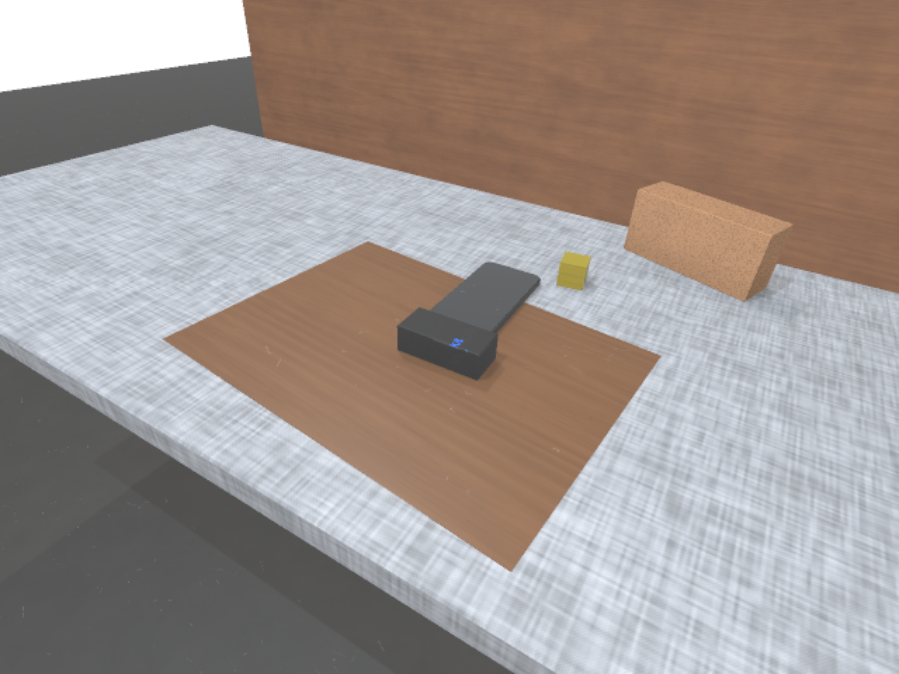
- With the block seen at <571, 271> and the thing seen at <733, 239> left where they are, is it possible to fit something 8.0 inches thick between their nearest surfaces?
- nope
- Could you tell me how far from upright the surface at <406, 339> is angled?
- 0°
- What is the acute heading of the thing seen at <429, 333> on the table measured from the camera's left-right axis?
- 29°
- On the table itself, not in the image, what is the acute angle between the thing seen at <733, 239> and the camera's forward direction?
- 41°
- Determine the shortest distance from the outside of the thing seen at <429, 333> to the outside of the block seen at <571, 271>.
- 6.1 inches
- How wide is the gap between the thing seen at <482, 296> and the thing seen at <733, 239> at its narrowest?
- 5.9 inches
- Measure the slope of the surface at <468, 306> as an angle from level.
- 0°
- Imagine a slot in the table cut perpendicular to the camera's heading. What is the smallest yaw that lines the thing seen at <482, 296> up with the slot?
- 60°
